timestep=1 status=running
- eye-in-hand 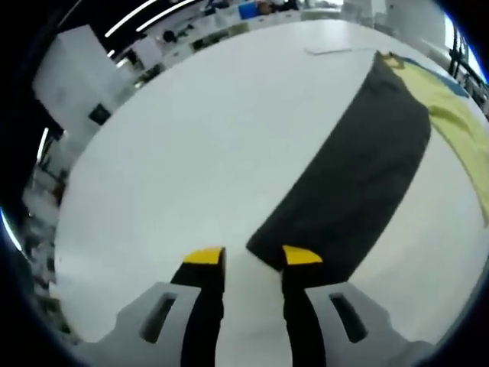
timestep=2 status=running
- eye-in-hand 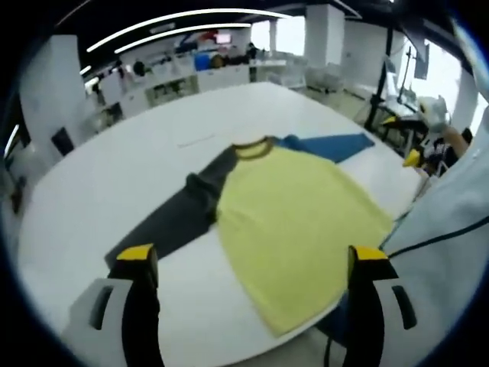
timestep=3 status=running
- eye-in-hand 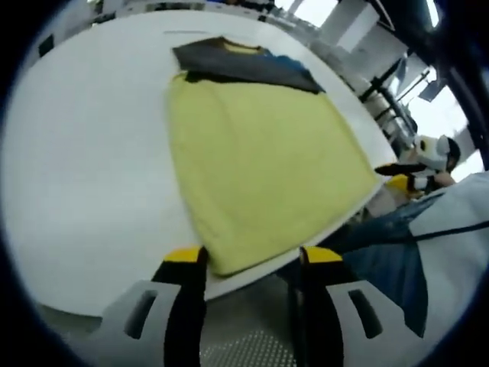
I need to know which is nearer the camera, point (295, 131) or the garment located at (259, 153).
garment located at (259, 153)
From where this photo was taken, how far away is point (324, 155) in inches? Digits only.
9.0
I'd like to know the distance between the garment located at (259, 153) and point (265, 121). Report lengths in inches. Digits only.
2.2
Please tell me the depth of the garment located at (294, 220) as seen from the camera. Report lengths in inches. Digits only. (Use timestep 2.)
12.0
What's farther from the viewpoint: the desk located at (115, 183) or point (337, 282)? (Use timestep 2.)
desk located at (115, 183)
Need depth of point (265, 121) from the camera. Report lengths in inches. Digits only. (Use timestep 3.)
8.3
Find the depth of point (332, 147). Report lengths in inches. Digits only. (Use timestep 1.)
5.9
